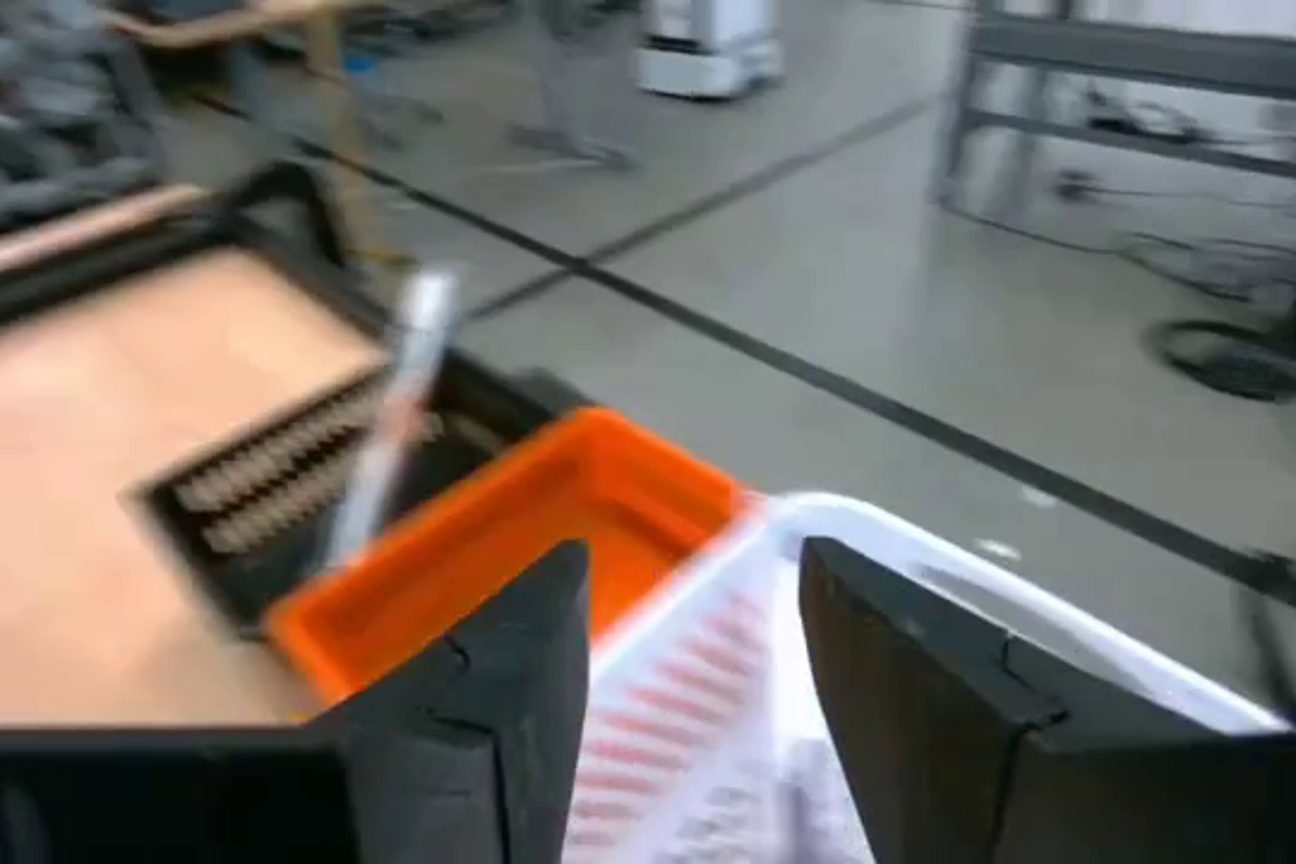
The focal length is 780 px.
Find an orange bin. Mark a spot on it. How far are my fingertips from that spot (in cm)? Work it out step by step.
Where the fingertips would meet: at (693, 570), depth ≈ 10.9 cm
Orange bin: at (596, 483), depth ≈ 34.2 cm
Ahead = object depth − fingertip depth = 34.2 − 10.9 = 23.3 cm
Right of the fingertips ≈ -2.0 cm
Down from the fingertips ≈ 0.1 cm
Straight-line distance = √(ahead² + right² + down²) = √(23.3² + (-2.0)² + 0.1²) = 23.4 cm
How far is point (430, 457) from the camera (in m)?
0.404
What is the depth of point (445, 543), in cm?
29.7
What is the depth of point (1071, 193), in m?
2.539
